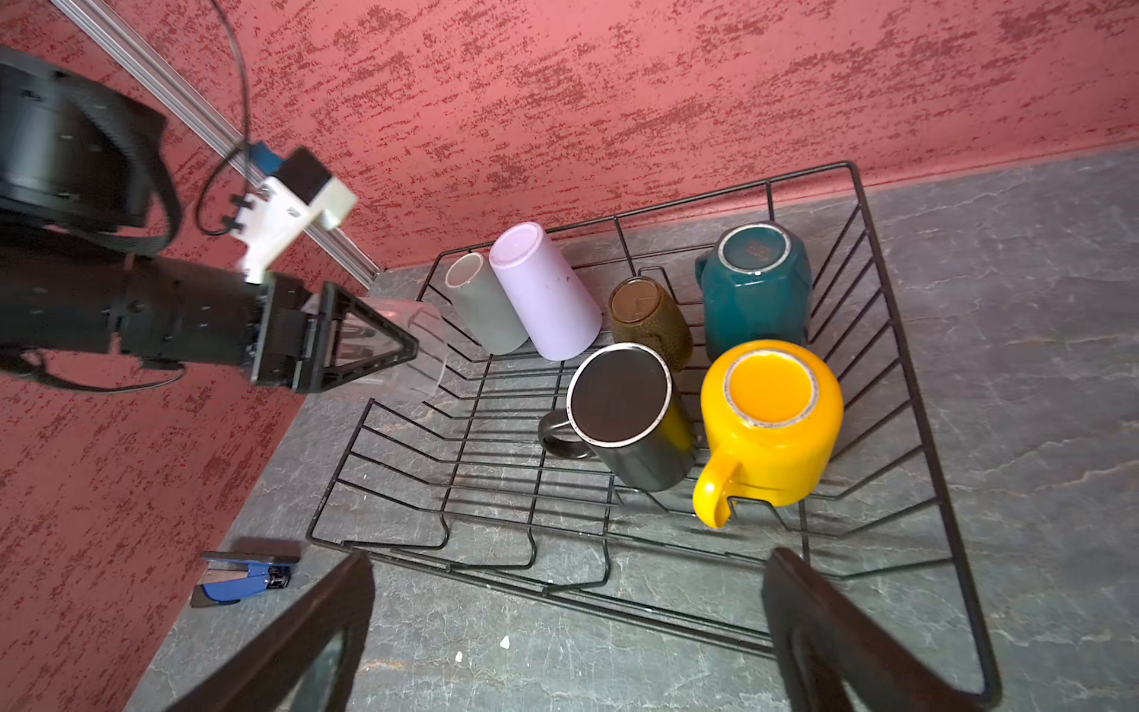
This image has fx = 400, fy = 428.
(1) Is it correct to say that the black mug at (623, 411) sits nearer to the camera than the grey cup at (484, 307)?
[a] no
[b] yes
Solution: b
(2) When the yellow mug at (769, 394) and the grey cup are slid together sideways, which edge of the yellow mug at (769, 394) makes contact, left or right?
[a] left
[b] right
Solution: a
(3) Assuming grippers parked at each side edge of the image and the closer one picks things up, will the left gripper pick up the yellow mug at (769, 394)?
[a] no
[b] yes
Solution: a
